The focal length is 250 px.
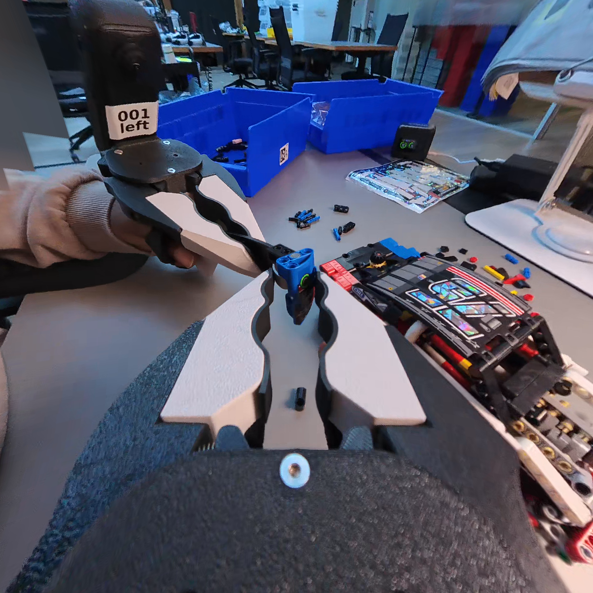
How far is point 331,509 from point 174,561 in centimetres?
2.6

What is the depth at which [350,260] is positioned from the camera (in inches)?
9.22

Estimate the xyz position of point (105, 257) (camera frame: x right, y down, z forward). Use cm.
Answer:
(-22.4, -4.6, 29.2)

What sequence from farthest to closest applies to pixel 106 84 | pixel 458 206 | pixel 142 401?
1. pixel 458 206
2. pixel 106 84
3. pixel 142 401

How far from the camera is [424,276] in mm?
192

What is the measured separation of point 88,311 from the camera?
0.251 m

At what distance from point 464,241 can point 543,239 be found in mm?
97

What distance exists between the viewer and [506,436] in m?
0.132

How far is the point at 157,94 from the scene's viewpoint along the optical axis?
0.614ft

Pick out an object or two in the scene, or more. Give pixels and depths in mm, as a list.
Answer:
- sticker sheet (407, 182): 449 mm
- black pin (300, 397): 185 mm

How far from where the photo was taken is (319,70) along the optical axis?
3125 millimetres

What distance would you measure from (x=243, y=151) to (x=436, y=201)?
16.82 inches

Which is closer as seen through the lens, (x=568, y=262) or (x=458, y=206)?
(x=568, y=262)

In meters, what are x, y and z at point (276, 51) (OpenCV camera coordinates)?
(-0.280, -3.501, 3.558)

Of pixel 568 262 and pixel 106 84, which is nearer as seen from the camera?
pixel 106 84

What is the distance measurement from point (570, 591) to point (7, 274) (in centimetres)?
49.6

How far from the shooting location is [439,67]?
156.43 inches

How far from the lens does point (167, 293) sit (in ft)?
0.886
